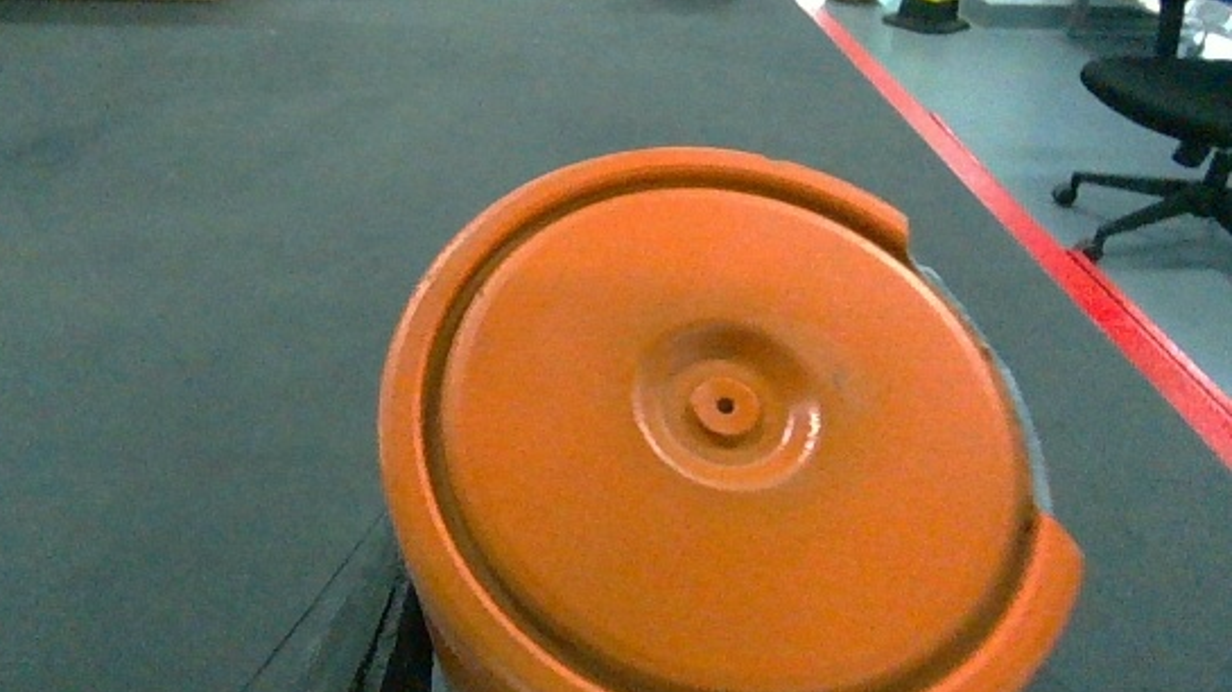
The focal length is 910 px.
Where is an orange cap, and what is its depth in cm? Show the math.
Pixel: (706, 473)
Endpoints: (425, 601), (988, 358)
Apparent span = √((988 - 425)² + (601 - 358)²) = 613 px
Physical span ≈ 4.4 cm
Depth = focal length × physical span / apparent span = 910 × 4.4 / 613 = 6.5 cm
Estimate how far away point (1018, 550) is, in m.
0.063
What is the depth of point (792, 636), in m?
0.061
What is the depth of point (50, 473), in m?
0.414
